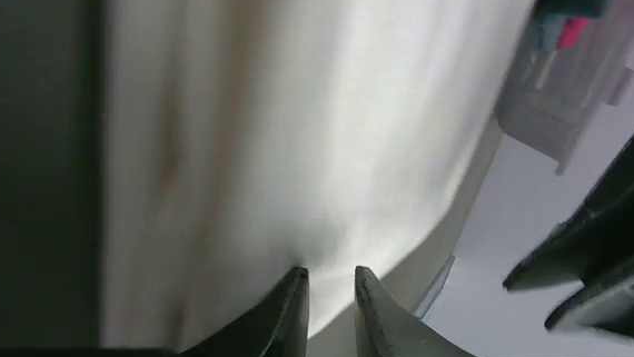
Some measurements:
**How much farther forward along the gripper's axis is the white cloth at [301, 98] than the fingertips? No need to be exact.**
~0.02 metres

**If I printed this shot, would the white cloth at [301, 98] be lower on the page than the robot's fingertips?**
no

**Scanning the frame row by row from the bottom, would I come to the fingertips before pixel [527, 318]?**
no

